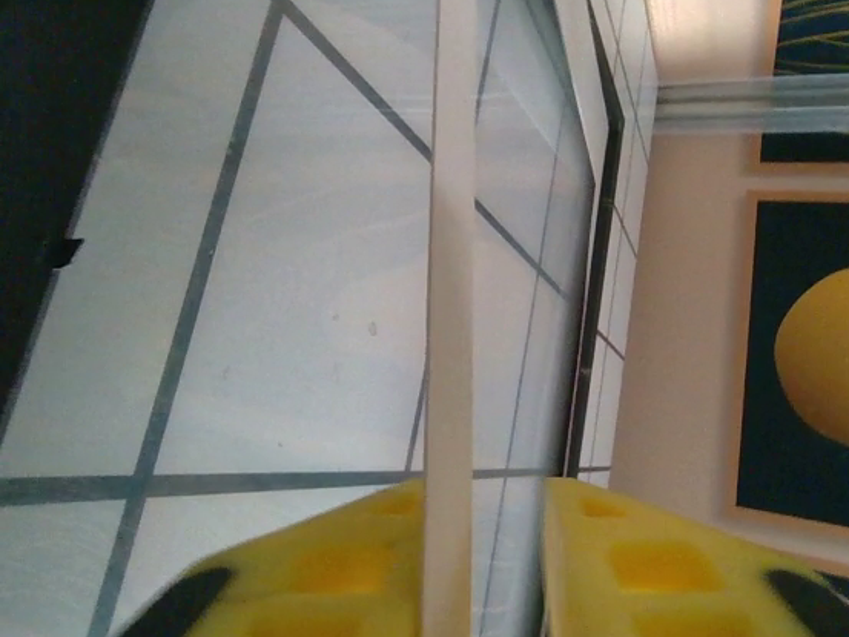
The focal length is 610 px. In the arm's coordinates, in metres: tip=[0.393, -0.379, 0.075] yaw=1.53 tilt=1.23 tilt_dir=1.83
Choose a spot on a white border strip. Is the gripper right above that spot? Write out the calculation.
White border strip: at (449, 461)
Where the gripper would land: (192, 443)
Gap right in the image ≈ -0.029 m (measured parallel to the ground, though from here the point appears right of the landing spot)
Gap up in the image ≈ 0.022 m (measured parallel to the ground, though from here the point appears below the landing spot)
Image right, in the arm's axes = (cos(yaw), sin(yaw)) = (cos(1.53), sin(1.53)) = (0.041, 0.999)
Image up, in the arm's axes = (-sin(yaw), cos(yaw)) = (-0.999, 0.041)
Move = gap right · image right + gap up · image up = -0.029 · (0.041, 0.999) + 0.022 · (-0.999, 0.041) = (-0.023, -0.028) m
New position = tip + move = (0.393, -0.379) + (-0.023, -0.028) = (0.370, -0.407) m
Distance to move = √((-0.023)² + (-0.028)²) = 0.036 m
Lined up (within 0.02 m)? 0.036 ≥ 0.02, so no
